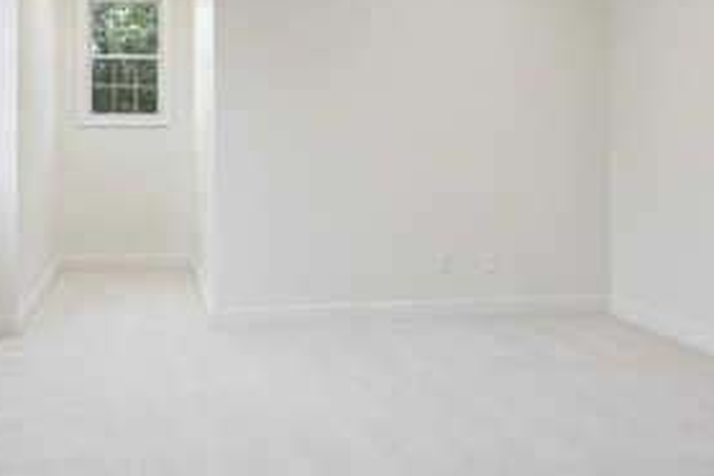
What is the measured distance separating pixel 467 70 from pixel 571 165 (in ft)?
2.98

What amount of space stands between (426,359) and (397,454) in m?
1.25

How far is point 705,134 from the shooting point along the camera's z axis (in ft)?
14.2

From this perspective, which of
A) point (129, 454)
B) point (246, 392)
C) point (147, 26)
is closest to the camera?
point (129, 454)

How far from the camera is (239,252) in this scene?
15.2 feet

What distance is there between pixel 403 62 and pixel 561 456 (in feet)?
8.57

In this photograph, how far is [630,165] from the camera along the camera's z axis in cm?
501

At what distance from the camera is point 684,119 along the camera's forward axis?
448 centimetres

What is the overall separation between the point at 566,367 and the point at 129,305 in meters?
2.74

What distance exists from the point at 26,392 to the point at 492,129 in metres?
3.08

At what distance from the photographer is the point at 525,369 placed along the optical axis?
400cm

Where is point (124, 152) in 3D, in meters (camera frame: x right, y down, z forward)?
(-2.02, -0.74, 6.63)

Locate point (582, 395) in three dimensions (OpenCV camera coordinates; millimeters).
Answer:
(940, 646, 3638)

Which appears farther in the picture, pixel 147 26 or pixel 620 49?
pixel 147 26

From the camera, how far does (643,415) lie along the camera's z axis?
11.2ft

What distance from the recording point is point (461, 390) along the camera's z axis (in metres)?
3.66

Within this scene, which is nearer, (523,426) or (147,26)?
(523,426)

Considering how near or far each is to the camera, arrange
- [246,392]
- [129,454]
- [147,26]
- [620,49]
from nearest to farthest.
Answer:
[129,454] < [246,392] < [620,49] < [147,26]

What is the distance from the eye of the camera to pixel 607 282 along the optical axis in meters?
5.30

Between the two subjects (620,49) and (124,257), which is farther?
(124,257)

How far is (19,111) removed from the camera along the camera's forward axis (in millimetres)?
4234

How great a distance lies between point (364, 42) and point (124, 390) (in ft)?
8.05

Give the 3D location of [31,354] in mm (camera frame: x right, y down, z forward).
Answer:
(-1658, 586, 3983)
